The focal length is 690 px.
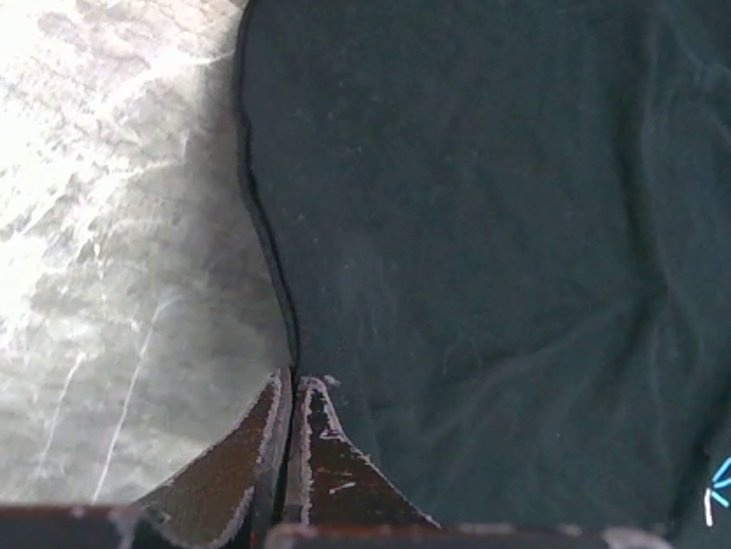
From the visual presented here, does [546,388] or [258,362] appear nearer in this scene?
[258,362]

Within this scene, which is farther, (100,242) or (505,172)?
(505,172)

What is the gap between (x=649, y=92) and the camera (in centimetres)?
39.9

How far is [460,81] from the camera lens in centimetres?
33.1

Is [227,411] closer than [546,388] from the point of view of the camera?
Yes

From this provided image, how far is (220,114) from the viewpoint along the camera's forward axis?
0.863 ft

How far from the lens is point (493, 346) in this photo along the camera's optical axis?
351mm

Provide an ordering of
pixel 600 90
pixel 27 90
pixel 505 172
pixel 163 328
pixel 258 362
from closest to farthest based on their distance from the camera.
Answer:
pixel 27 90 → pixel 163 328 → pixel 258 362 → pixel 505 172 → pixel 600 90

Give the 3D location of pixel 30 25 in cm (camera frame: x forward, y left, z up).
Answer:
(22.3, 11.0, 8.2)

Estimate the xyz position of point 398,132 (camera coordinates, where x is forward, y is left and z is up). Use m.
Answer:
(0.313, -0.015, 0.063)

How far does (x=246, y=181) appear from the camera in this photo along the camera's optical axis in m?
0.260

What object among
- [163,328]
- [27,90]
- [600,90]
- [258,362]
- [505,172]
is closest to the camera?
[27,90]

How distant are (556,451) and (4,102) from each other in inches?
12.55

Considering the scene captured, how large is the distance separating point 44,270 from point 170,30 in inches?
3.86

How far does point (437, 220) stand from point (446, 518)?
14.6 centimetres

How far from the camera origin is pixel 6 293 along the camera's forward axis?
0.221m

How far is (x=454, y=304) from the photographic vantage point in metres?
0.336

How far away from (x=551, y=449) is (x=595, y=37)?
0.735ft

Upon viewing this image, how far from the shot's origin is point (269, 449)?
0.099m

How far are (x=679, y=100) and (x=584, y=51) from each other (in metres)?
0.086

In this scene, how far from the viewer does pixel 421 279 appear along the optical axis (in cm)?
32.5

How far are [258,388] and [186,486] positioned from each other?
0.197 m

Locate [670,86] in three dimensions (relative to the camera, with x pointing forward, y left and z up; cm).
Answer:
(41.7, -17.9, 11.0)
